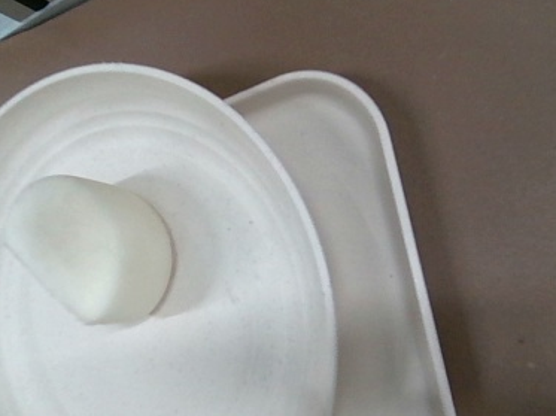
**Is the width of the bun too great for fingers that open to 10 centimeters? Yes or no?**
No

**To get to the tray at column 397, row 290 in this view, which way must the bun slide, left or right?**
Right

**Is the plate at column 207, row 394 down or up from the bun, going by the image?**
Down

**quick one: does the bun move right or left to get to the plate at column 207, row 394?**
Right

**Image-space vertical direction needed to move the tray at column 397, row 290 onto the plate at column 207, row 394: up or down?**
Down

